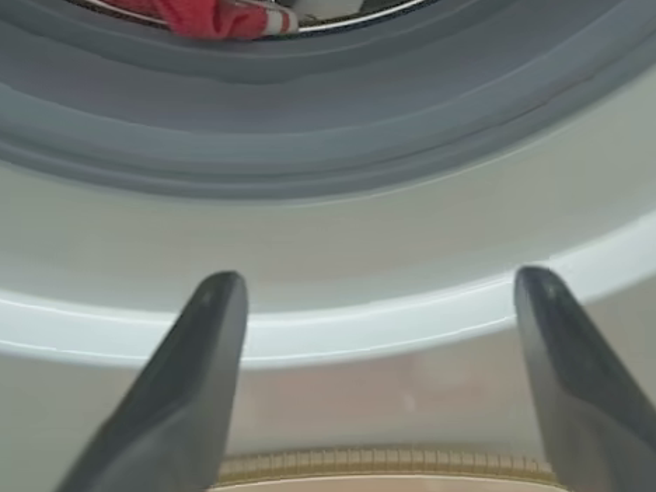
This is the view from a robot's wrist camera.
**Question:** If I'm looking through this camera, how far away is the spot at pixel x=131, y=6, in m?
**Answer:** 0.242 metres

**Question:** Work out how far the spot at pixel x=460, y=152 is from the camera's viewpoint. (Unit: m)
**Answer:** 0.216 metres

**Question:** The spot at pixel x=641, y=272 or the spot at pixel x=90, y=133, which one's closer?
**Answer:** The spot at pixel x=90, y=133

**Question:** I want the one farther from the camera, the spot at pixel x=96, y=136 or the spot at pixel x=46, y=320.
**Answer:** The spot at pixel x=46, y=320

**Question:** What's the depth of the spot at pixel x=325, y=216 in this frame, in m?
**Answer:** 0.240 metres

